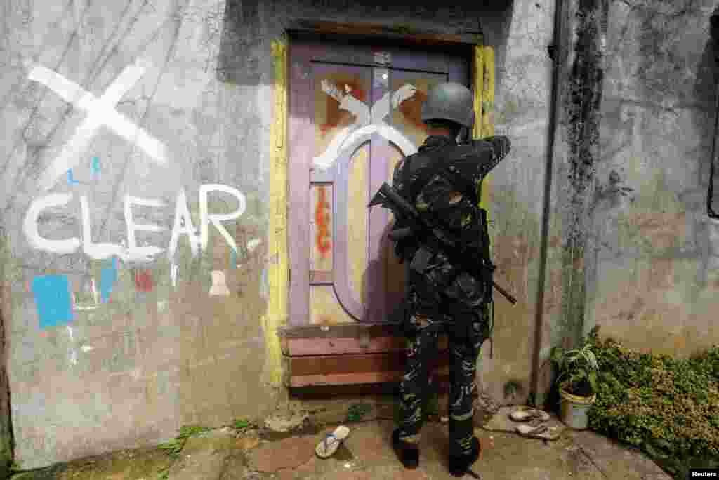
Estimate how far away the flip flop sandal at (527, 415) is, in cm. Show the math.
Edges: (508, 415), (549, 414)
Physical size across the view ≈ 29.1 cm
Apparent size = √((549 − 508)² + (415 − 414)²) = 41 px
Focal length ≈ 390 px
Depth = focal length × physical size / apparent size = 390 × 29.1 / 41 = 276.8 cm
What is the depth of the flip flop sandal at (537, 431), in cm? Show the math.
Edges: (516, 427), (560, 434)
Physical size across the view ≈ 30.4 cm
Apparent size = √((560 − 516)² + (434 − 427)²) = 45 px
Depth = focal length × physical size / apparent size = 390 × 30.4 / 45 = 263.5 cm
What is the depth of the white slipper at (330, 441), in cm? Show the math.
Edges: (346, 425), (318, 457)
Physical size across the view ≈ 26.4 cm
Apparent size = √((346 − 318)² + (457 − 425)²) = 43 px
Depth = focal length × physical size / apparent size = 390 × 26.4 / 43 = 239.4 cm
